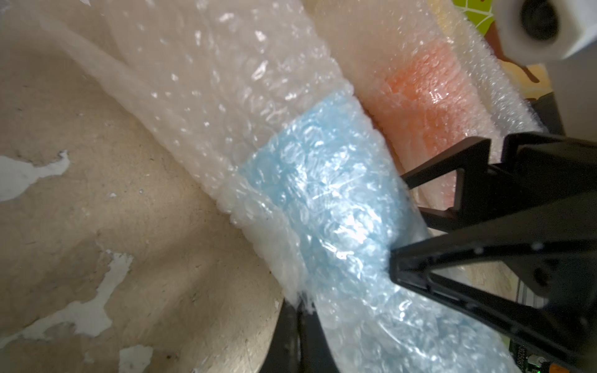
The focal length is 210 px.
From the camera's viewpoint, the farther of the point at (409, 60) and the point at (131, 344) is the point at (409, 60).
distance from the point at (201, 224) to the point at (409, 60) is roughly 21.5 cm
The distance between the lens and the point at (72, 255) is 9.8 cm.
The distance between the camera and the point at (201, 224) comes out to 12.9 cm.
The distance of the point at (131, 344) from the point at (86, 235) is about 5.4 cm.
